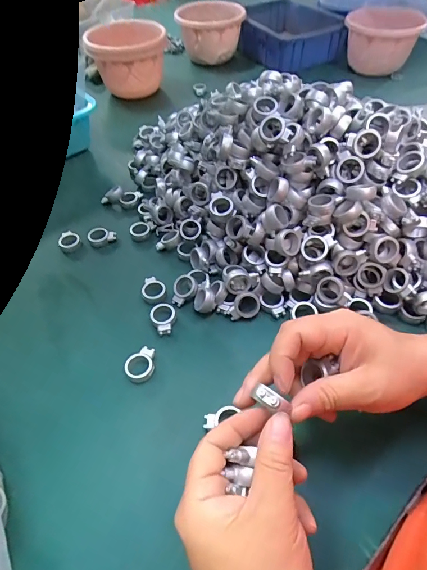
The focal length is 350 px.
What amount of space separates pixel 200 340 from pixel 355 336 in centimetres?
16.5

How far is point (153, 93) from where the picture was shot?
2.364 feet

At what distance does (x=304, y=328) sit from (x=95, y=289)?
0.260 m

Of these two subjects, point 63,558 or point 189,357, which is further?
point 189,357

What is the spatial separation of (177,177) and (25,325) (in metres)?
0.245

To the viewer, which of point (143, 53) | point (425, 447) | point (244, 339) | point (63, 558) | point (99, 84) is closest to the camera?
point (63, 558)

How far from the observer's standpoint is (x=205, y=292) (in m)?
0.364

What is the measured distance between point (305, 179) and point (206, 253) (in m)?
0.130

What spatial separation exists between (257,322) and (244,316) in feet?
0.050

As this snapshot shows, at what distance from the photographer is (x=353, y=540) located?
24.5 centimetres

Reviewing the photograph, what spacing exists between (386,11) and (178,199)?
593mm

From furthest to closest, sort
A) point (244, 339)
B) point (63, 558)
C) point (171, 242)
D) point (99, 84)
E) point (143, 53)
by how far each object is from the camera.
point (99, 84) → point (143, 53) → point (171, 242) → point (244, 339) → point (63, 558)

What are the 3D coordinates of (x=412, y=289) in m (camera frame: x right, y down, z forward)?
(0.185, 0.004, 0.329)

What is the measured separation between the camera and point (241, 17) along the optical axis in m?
0.780

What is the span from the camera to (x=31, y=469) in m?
0.281

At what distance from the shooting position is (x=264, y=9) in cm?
97.6

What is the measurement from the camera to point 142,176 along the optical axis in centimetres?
51.0

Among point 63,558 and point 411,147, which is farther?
point 411,147

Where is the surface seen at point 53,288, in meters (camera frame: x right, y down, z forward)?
(-0.186, 0.004, 0.410)

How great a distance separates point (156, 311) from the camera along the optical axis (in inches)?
14.52

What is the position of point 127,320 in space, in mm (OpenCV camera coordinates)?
(-90, 37, 371)

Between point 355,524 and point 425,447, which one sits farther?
point 425,447

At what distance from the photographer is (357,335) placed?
0.745 feet
